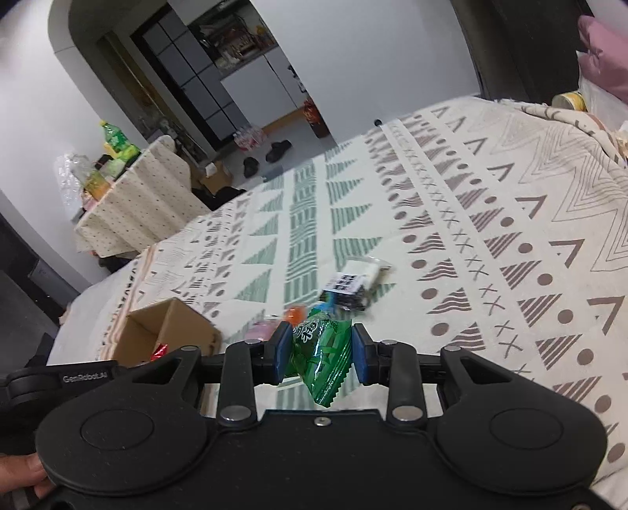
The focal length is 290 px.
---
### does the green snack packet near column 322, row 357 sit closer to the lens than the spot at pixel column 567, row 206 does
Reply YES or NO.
YES

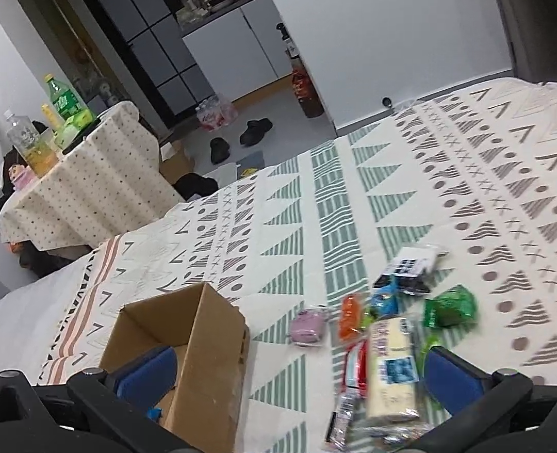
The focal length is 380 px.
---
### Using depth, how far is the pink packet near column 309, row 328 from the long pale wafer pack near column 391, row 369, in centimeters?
Close to 12.2 centimeters.

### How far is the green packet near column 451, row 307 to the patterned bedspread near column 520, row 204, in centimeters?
~19.3 centimeters

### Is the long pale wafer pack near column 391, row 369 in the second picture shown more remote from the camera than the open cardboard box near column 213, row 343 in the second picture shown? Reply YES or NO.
NO

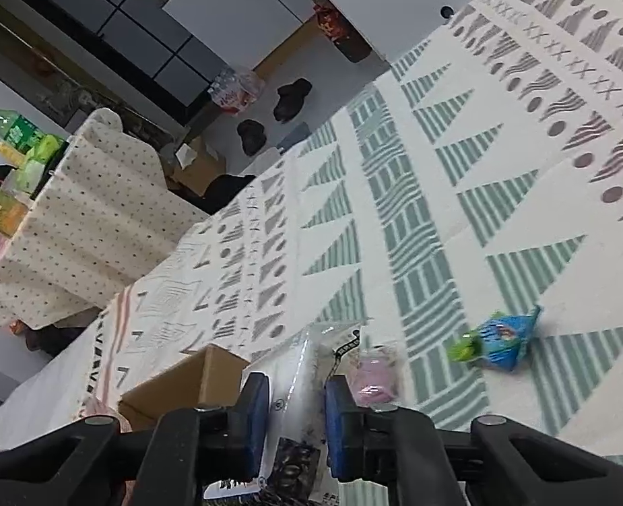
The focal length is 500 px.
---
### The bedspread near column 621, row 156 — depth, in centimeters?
About 31.3 centimeters.

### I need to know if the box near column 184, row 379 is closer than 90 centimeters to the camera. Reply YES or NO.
YES

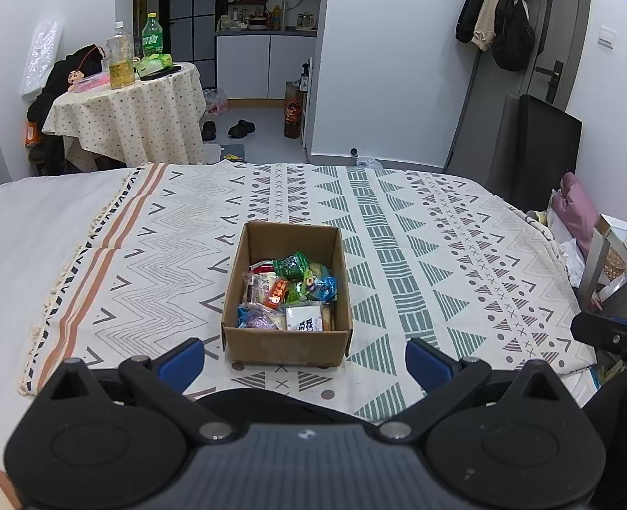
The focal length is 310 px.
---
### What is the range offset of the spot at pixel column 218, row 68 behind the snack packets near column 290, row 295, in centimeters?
The gap is 189.5 centimeters.

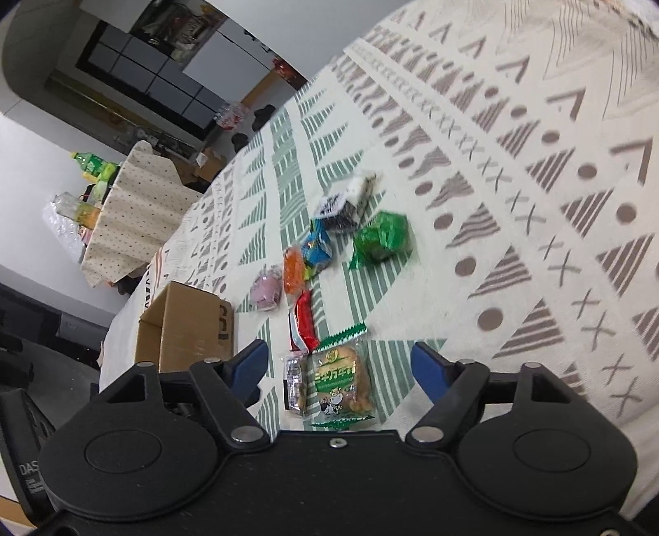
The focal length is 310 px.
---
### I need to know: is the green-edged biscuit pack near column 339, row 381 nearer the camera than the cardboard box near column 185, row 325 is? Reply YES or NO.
YES

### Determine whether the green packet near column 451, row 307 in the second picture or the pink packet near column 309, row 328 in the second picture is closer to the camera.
It looks like the green packet is nearer.

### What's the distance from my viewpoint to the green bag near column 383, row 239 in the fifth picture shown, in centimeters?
It's about 23.9 centimeters away.

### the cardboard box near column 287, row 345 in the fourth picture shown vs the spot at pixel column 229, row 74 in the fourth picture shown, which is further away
The spot at pixel column 229, row 74 in the fourth picture shown sits farther back.

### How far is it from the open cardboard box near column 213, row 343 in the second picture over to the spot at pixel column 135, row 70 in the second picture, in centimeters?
344.9 centimeters or so.

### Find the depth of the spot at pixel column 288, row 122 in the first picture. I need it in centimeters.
Approximately 257.9 centimeters.

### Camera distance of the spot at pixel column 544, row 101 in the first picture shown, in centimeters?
Estimated at 42.1 centimeters.

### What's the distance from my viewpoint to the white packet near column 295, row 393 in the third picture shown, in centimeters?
Roughly 13.0 centimeters from the viewpoint.

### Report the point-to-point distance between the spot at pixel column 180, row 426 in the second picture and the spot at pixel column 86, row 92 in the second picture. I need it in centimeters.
Looks like 331.3 centimeters.

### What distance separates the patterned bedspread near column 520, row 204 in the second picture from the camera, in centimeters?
It's about 41.3 centimeters away.

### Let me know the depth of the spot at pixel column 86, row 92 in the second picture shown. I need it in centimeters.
About 288.7 centimeters.

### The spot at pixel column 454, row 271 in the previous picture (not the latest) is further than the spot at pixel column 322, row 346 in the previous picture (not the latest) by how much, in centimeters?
By about 23.1 centimeters.

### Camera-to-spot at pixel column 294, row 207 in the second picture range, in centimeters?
67.1 centimeters.

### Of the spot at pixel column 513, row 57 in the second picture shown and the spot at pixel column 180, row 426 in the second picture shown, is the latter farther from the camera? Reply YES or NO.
NO

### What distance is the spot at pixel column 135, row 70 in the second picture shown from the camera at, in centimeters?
Close to 318.7 centimeters.

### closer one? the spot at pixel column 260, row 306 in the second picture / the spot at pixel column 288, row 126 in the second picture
The spot at pixel column 260, row 306 in the second picture is in front.

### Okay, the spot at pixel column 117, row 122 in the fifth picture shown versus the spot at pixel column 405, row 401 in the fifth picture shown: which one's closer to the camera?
The spot at pixel column 405, row 401 in the fifth picture shown, by the look of it.

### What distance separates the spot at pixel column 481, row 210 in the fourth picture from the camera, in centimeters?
Roughly 77.9 centimeters.

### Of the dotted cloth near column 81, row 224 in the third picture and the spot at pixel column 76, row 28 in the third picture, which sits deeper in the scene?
My answer is the spot at pixel column 76, row 28 in the third picture.

